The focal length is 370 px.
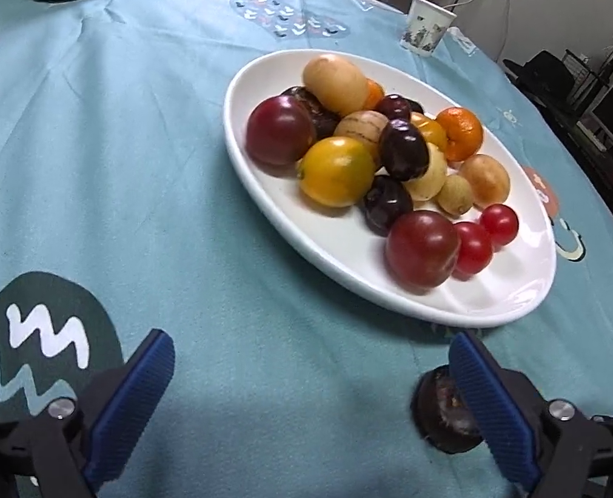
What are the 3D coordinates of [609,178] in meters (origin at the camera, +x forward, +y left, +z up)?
(0.810, -0.887, 0.194)

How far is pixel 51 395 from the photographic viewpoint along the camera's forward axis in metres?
0.110

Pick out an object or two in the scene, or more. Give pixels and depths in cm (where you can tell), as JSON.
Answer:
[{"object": "plate", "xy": [492, 305]}, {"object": "paper cup", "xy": [425, 26], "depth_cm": 45.8}]

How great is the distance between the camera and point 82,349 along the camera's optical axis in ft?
0.414

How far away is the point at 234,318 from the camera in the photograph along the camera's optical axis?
16.0 cm

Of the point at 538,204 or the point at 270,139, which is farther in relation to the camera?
the point at 538,204

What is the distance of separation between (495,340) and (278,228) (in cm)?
15.2

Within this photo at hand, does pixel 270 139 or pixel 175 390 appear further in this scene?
pixel 270 139

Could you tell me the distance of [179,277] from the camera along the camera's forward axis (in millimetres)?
162

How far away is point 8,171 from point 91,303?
100mm

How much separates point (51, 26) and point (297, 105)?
0.278 metres

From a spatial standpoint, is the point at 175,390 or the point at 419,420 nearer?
the point at 175,390

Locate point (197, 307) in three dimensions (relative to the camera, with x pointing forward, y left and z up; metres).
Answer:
(0.157, 0.048, -0.026)

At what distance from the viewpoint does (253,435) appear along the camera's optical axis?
0.132 meters

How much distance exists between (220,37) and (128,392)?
0.347 metres

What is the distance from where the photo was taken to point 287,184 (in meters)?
0.213

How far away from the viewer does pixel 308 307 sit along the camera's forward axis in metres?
0.177

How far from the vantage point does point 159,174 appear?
19.2 centimetres
